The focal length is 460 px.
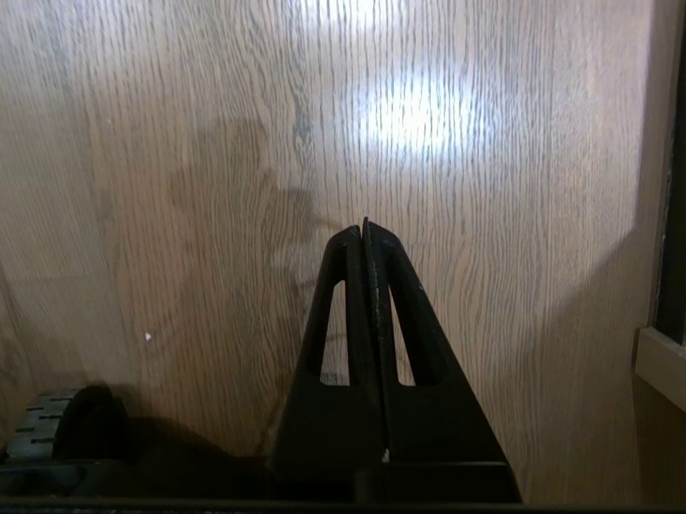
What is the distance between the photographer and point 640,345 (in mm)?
551

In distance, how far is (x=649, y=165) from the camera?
20.15 inches

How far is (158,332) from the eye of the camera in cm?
54.2

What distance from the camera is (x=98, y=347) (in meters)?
0.545

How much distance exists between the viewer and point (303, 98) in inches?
18.91

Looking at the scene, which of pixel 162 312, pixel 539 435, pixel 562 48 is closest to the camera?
pixel 562 48

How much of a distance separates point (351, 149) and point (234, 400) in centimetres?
33.6

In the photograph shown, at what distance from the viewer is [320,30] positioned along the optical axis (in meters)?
0.464

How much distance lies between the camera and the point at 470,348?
1.846 feet

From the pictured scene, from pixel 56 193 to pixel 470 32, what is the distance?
47.8 centimetres

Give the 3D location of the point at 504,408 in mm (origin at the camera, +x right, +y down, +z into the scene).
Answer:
(201, 191, 587)

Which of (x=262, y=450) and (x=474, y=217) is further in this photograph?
(x=262, y=450)

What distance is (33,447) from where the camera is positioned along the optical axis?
1.439 feet

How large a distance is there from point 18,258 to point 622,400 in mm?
757

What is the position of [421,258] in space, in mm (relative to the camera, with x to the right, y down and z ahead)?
(87, 1, 528)

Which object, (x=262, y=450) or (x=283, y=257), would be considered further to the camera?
(x=262, y=450)

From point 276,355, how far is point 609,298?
15.77 inches

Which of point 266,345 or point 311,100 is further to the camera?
point 266,345

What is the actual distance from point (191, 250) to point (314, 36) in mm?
266

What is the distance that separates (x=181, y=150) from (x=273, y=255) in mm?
151

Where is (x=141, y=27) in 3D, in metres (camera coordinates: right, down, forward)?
(-0.208, -0.236, 0.458)

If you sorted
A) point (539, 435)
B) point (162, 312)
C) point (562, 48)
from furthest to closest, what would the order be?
point (539, 435)
point (162, 312)
point (562, 48)

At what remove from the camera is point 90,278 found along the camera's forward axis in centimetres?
52.3
